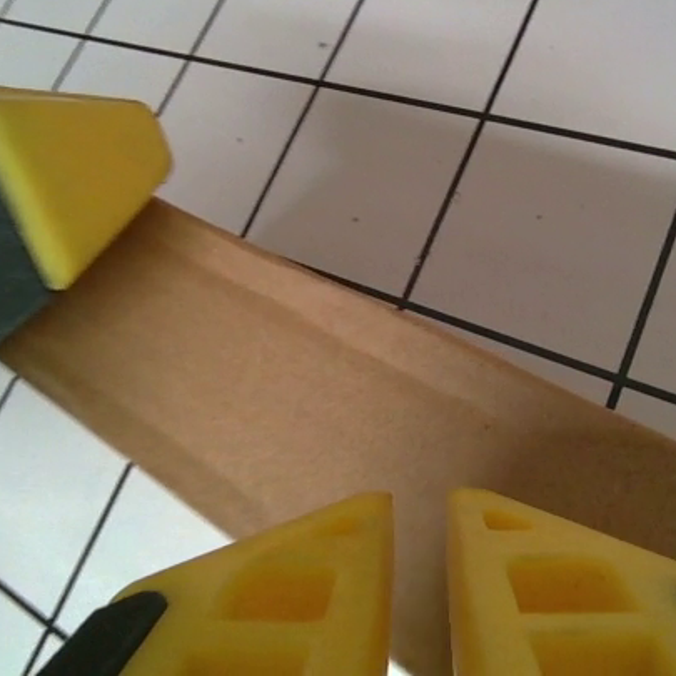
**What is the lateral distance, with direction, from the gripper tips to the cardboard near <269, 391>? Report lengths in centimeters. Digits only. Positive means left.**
+2.7

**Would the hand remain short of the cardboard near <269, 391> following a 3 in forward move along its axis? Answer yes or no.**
No.

